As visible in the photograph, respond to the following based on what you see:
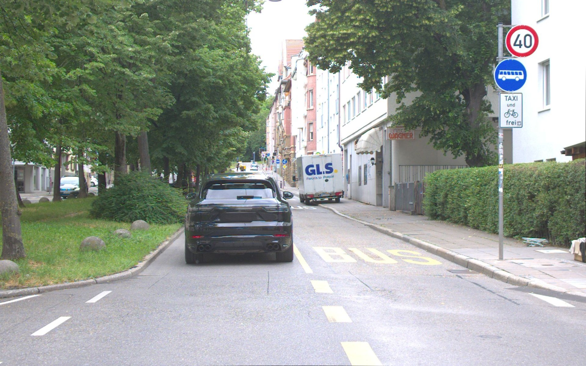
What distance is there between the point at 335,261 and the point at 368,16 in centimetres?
1826

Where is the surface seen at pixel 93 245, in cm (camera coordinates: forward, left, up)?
(2004, 379, -125)

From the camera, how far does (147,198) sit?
99.1 ft

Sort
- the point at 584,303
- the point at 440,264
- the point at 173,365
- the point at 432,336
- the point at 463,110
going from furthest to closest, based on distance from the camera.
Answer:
the point at 463,110
the point at 440,264
the point at 584,303
the point at 432,336
the point at 173,365

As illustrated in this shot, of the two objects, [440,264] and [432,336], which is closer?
[432,336]

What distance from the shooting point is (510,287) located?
15977 mm

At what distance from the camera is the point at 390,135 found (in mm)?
49128

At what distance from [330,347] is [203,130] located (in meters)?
36.3

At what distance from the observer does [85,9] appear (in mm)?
14444

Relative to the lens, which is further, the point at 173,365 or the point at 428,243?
the point at 428,243

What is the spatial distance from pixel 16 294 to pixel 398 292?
17.4ft

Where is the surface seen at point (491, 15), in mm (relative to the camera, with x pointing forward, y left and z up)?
(38971, -7467, 6058)

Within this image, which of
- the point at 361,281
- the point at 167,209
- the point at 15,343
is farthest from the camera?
the point at 167,209

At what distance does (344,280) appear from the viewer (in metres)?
16.2

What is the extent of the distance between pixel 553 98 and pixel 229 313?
77.6 feet

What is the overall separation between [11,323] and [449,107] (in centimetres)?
2984

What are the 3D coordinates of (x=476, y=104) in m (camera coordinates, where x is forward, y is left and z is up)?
(39.72, -7.04, 2.84)

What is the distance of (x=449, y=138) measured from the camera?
39.9m

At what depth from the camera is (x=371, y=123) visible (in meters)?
56.9

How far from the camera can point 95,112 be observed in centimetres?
2635

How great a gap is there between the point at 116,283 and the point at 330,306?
4.18m

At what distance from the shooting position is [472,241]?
25112 millimetres

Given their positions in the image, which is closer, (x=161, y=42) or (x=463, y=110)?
(x=161, y=42)
